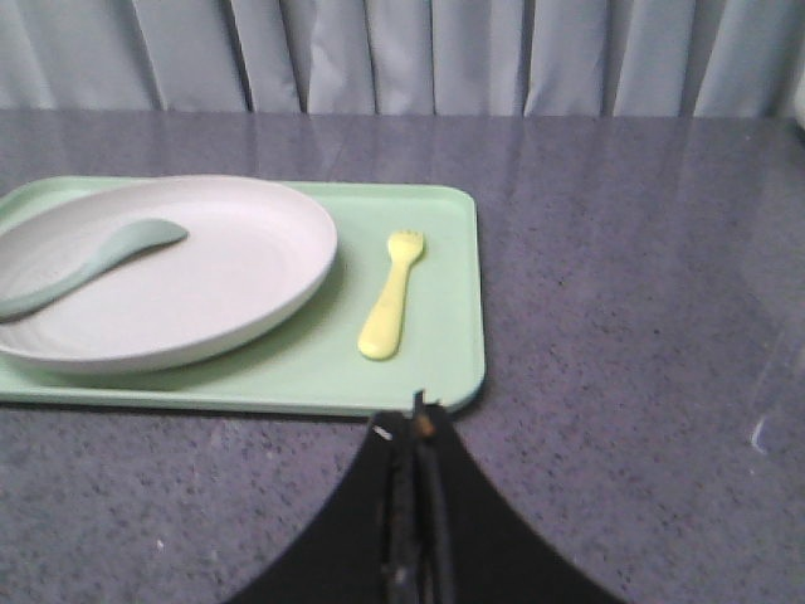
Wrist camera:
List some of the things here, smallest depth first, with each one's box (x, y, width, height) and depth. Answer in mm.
1. green tray: [0, 176, 484, 239], 341 mm
2. yellow plastic fork: [357, 230, 67, 130], 350 mm
3. grey-green spoon: [0, 219, 189, 103], 425 mm
4. white plate: [0, 175, 337, 199], 446 mm
5. white curtain: [0, 0, 805, 116], 692 mm

